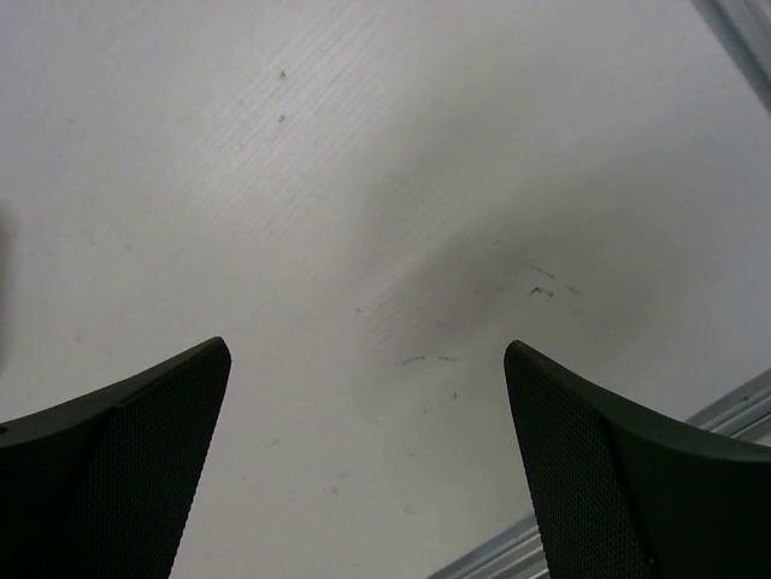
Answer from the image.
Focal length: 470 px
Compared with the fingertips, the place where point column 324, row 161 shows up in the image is higher.
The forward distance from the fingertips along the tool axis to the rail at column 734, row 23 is 7 in.
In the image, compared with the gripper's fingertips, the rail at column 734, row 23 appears higher.
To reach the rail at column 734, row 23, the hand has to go right.
